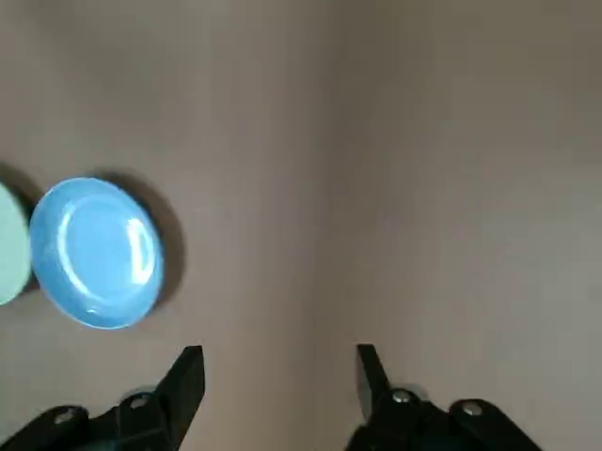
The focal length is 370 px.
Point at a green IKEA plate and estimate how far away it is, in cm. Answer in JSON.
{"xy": [15, 254], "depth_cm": 52.3}
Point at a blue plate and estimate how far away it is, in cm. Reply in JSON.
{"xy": [97, 251], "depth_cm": 49.7}
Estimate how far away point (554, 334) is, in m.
0.377
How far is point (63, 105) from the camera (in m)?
0.469
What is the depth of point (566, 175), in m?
0.348
